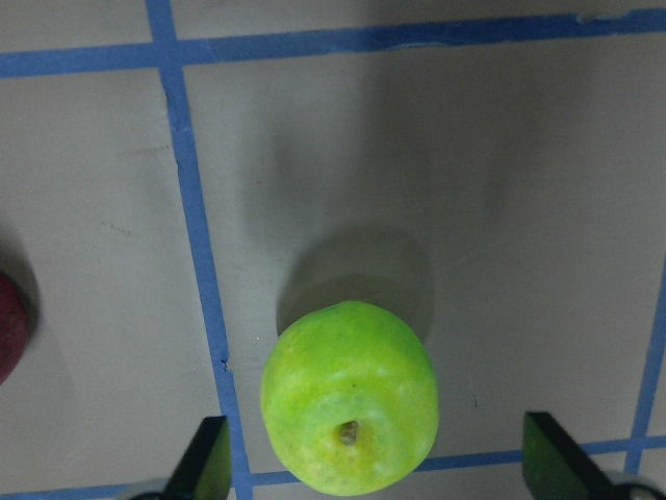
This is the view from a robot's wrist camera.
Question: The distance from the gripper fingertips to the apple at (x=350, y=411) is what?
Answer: approximately 1.4 inches

